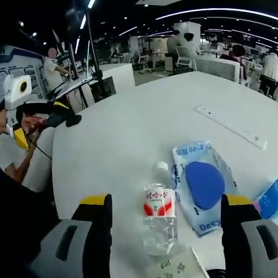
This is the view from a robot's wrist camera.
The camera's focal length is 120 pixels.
Estimate the distance between the camera and the flat white strip at <232, 126>. Round it.
13 inches

distance from the flat white strip at <232, 126> to point <92, 213>? Round it.
17 inches

So how far away from us is the blue disc at <202, 184> in this picture? Round it.
8 inches

If you measured straight from the blue disc at <202, 184> to point <83, 211> with a ruler, what would you get? Round it.
9 inches

Estimate the distance between the camera and point <83, 211>. Round it.
3 inches

Let me know whether point <92, 213> is farther from the camera than 2 inches. True or false?
True

